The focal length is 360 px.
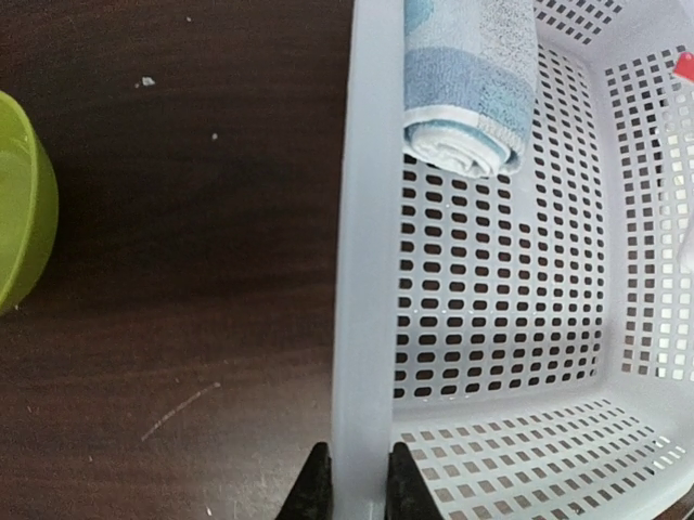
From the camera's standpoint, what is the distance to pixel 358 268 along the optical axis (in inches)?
3.00

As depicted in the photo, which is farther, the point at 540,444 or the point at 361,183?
the point at 540,444

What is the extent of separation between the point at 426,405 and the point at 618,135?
0.251 meters

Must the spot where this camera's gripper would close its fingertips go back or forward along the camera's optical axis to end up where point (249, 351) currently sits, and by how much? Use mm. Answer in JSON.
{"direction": "forward", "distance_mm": 77}

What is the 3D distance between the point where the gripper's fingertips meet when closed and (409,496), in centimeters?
3.0

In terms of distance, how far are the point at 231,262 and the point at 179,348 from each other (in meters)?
0.050

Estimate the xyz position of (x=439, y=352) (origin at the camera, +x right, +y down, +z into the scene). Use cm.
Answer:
(4.7, 4.6, 19.7)

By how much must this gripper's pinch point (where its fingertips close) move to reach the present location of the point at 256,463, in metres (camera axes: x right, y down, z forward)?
(-0.053, 0.047, 0.074)

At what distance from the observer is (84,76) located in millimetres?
147

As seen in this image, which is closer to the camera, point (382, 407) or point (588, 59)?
point (382, 407)

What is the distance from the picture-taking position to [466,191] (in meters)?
0.204

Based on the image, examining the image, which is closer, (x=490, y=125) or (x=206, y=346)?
(x=490, y=125)

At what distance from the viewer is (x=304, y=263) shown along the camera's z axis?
0.585 ft

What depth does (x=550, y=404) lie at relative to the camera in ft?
0.670

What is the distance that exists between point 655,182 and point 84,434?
39.5cm

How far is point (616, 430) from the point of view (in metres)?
0.176

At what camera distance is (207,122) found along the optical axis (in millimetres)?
167

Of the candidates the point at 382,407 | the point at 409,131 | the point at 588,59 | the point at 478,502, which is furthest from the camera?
the point at 588,59

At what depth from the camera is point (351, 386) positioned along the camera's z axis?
7.6 centimetres

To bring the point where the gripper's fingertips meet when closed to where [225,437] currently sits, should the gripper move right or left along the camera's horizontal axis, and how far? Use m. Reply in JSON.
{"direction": "left", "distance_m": 0.068}

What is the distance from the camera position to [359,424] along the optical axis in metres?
0.075

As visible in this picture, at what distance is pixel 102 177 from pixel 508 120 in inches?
7.84

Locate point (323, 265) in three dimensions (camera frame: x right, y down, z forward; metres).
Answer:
(-0.016, -0.002, 0.181)

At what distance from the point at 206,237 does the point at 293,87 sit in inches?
3.67

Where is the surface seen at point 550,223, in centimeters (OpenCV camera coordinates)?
(13.1, -3.2, 22.2)

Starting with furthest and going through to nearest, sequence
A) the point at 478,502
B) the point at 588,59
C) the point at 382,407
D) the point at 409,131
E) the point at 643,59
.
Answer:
the point at 588,59 > the point at 643,59 > the point at 409,131 > the point at 478,502 > the point at 382,407

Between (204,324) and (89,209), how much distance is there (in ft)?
0.281
